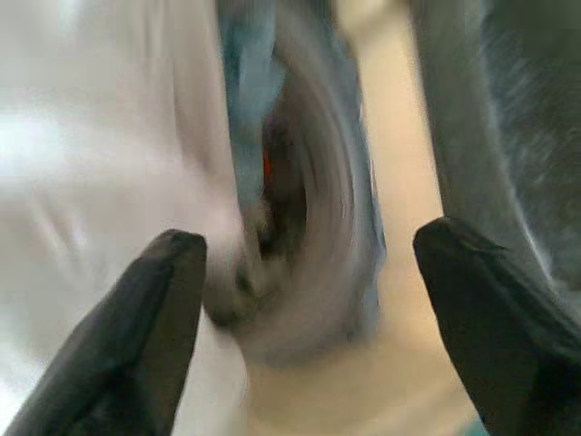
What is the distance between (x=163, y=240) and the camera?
0.092m

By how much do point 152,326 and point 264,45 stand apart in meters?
0.381

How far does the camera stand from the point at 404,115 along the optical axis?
0.365 meters

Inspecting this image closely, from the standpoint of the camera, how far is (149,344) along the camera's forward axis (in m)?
0.060

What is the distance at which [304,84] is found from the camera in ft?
1.363

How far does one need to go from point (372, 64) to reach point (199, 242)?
1.170 feet

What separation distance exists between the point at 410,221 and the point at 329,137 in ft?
0.438

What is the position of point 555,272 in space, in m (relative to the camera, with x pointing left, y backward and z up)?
(-0.200, -0.274, -0.046)

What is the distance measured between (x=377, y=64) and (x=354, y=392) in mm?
316

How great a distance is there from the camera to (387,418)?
230 mm

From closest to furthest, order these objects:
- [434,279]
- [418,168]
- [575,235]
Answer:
[434,279], [575,235], [418,168]

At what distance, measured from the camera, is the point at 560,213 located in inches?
10.89

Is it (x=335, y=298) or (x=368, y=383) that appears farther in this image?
(x=335, y=298)

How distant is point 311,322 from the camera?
1.197 feet

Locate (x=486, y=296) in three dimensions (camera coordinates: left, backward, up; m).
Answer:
(-0.037, -0.068, -0.016)

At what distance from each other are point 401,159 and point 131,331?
0.348m

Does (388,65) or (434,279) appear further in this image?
(388,65)

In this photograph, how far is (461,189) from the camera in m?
0.316

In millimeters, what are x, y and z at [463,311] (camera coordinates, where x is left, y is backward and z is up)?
(-36, -76, -21)

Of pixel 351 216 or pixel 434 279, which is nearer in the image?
pixel 434 279

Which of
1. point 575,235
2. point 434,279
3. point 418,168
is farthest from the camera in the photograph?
point 418,168

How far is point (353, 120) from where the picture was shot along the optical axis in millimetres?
413

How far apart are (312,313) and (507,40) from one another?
30.1cm
